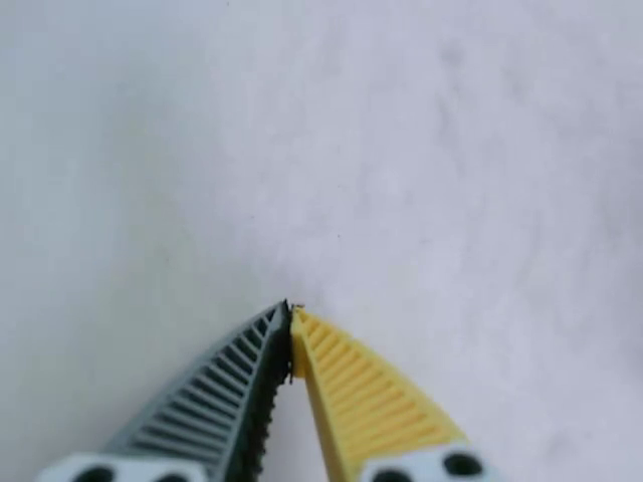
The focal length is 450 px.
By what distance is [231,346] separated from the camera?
0.11m

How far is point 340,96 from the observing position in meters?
0.17

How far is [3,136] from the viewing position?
0.19 m

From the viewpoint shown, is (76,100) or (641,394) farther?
(76,100)

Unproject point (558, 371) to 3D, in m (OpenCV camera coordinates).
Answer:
(0.070, 0.038, 0.136)

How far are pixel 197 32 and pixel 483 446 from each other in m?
0.18

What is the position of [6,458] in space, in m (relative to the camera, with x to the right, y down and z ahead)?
(-0.112, 0.076, 0.159)

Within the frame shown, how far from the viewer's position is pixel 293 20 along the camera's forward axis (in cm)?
18.1

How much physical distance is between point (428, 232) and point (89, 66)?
0.16 m

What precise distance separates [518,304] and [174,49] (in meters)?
0.16

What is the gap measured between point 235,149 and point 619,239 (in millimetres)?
134

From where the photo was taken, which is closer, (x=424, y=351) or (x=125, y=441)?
(x=125, y=441)

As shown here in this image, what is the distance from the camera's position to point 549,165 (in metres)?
0.15

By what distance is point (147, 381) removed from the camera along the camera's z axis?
15.7cm

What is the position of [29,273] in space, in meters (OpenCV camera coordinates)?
(-0.112, 0.012, 0.175)

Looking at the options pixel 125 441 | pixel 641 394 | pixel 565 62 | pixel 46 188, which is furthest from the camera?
pixel 46 188

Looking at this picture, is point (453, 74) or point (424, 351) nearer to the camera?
point (424, 351)

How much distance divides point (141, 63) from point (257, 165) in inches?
2.77

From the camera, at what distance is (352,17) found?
17.7cm

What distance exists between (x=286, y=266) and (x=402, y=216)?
0.143ft

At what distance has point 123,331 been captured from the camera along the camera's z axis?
0.535 ft

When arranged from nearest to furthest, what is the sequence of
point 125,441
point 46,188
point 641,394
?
1. point 125,441
2. point 641,394
3. point 46,188

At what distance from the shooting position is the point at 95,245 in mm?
173
